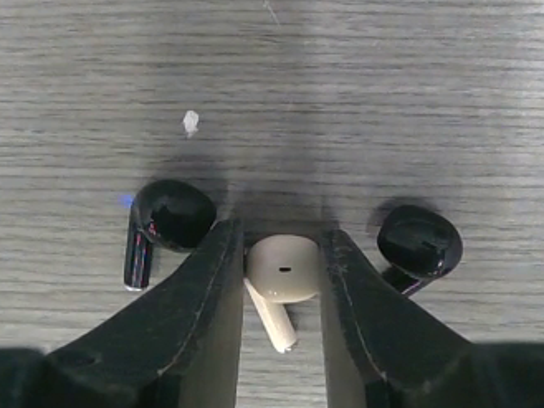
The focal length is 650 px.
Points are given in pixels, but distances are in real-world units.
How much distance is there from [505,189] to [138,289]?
0.284 feet

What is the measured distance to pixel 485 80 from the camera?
0.434ft

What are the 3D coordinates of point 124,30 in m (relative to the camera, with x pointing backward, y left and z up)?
(-0.135, 0.031, 0.036)

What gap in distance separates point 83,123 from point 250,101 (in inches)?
1.48

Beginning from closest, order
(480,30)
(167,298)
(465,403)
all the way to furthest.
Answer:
(465,403)
(167,298)
(480,30)

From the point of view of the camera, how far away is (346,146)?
0.141 metres

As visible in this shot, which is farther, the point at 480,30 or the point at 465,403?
the point at 480,30

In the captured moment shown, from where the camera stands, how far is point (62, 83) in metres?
0.140

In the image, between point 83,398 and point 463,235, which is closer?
point 83,398

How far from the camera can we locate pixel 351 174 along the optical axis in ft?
0.469

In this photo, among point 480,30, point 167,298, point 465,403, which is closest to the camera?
point 465,403

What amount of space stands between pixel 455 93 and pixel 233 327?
0.066 m

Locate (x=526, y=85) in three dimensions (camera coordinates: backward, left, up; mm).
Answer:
(-132, -53, 25)

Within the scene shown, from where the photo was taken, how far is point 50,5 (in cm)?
13.4

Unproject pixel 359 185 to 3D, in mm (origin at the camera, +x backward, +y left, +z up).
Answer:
(-144, -20, 4)

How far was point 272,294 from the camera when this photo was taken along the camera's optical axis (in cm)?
14.9

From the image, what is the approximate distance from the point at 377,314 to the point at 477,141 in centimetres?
6.0

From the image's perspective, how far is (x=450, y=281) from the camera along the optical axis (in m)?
0.152

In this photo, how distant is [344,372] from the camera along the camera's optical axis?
0.085m

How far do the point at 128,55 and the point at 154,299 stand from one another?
60 millimetres

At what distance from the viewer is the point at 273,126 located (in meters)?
0.140

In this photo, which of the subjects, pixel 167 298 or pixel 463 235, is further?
pixel 463 235

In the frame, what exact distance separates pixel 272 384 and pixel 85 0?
102 mm
